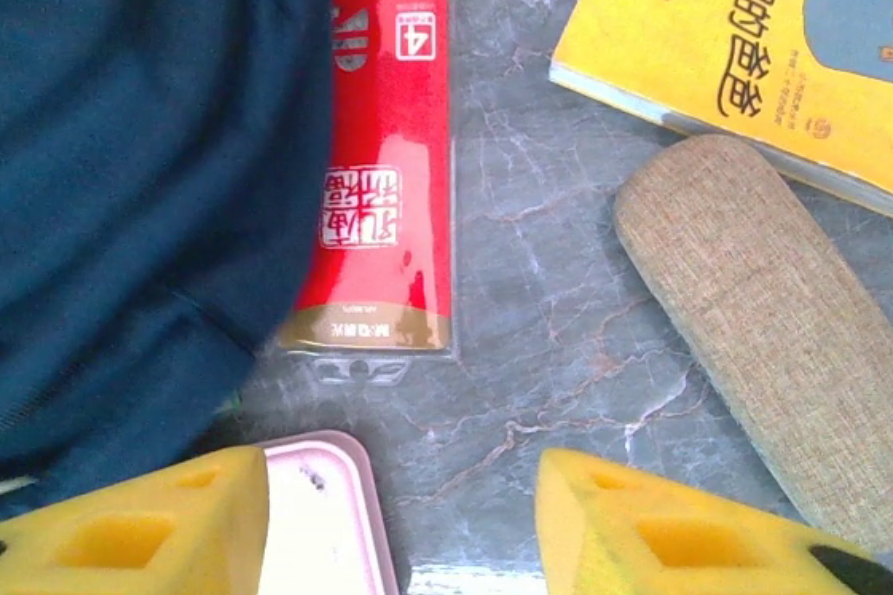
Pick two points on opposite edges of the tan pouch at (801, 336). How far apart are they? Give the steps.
Physical size ≈ 6.2 cm
Opposite edges: (717, 393), (867, 293)
Apparent size = √((867 − 717)² + (393 − 293)²) = 180 px
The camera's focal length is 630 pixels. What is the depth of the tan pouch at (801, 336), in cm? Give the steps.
Distance from the camera = focal length × physical size ÷ apparent size = 630 × 6.2 ÷ 180 = 21.7 cm
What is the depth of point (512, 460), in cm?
26.1
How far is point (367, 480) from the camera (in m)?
0.257
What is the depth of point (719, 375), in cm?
22.2
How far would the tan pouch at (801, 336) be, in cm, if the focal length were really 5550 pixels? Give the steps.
Distance from the camera = focal length × physical size ÷ apparent size = 5550 × 6.2 ÷ 180 = 191.2 cm
